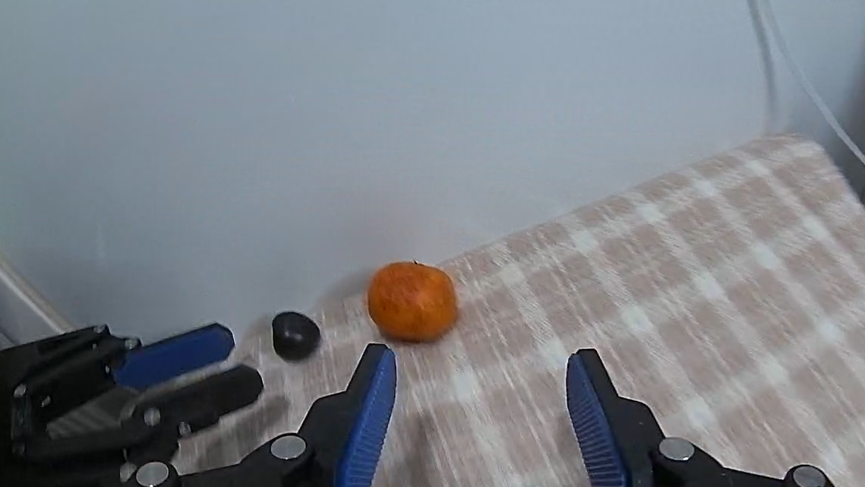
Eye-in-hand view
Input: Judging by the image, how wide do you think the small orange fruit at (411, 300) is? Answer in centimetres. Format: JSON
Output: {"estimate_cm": 3.9}
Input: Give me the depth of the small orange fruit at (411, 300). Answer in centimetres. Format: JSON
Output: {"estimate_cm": 19.0}
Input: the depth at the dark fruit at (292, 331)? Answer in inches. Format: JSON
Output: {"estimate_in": 8.1}
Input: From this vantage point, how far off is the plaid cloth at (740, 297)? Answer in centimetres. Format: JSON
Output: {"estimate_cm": 18.4}
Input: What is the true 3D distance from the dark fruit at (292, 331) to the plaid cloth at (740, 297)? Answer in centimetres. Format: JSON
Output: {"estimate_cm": 20.6}
